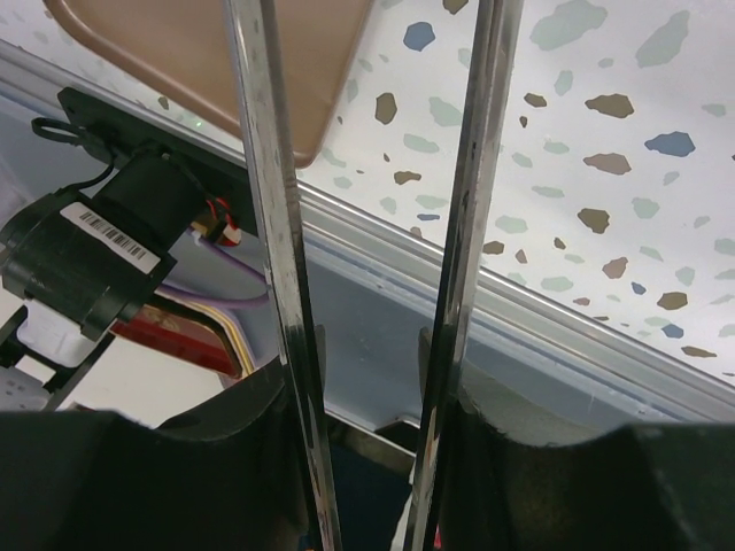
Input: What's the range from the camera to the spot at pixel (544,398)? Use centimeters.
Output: Approximately 42.4 cm.
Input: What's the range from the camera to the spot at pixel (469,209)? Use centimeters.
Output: Approximately 6.6 cm.
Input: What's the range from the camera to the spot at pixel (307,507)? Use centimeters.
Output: Approximately 10.8 cm.
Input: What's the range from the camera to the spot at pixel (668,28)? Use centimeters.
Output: Approximately 16.1 cm.
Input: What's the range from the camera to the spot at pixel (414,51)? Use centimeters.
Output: Approximately 20.8 cm.
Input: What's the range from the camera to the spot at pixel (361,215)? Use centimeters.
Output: Approximately 32.2 cm.
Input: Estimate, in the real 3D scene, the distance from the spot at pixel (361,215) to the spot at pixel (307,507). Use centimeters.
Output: Looks like 23.7 cm.
